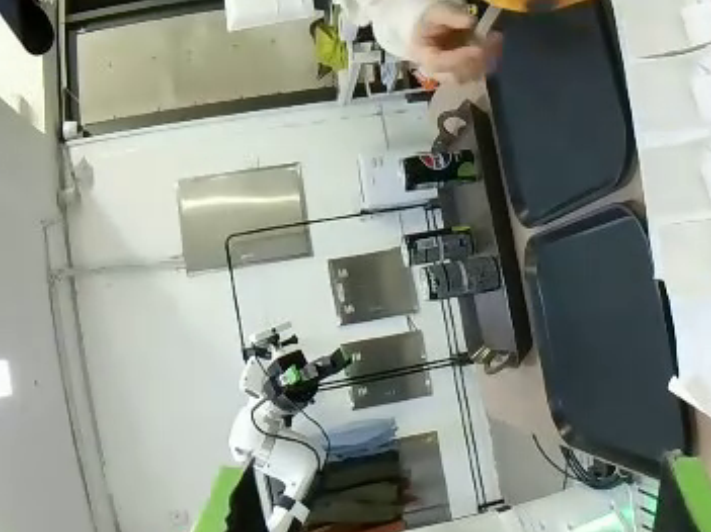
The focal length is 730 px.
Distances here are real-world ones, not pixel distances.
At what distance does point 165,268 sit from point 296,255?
872 mm

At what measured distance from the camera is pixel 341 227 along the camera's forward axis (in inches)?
190.23

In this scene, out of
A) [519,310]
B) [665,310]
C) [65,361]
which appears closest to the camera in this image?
[665,310]

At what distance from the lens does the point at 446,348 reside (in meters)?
4.858

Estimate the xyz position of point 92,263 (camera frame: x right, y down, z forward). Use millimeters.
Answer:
(-1749, -13, 4656)

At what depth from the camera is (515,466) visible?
437.8cm

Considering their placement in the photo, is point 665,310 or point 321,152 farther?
point 321,152

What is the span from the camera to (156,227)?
4718 mm

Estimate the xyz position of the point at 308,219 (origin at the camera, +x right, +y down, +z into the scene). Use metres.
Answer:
(-0.309, -0.305, 4.811)

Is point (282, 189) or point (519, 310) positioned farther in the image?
point (282, 189)

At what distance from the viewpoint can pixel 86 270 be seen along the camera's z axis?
4.649 metres

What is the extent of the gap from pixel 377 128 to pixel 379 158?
0.694ft

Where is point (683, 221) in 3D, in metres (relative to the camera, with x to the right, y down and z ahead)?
(0.245, -0.034, 0.510)

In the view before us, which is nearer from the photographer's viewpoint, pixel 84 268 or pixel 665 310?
pixel 665 310

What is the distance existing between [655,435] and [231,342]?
13.781ft

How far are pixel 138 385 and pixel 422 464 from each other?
1.951 meters

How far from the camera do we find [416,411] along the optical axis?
4821 millimetres

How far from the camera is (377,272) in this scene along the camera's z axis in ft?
15.852

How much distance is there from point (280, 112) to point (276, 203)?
2.042 feet

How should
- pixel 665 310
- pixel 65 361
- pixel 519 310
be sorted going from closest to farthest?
pixel 665 310, pixel 519 310, pixel 65 361

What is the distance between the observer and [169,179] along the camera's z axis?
187.08 inches

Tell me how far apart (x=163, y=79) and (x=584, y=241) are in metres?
4.450

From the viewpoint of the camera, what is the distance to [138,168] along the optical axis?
4.740 metres
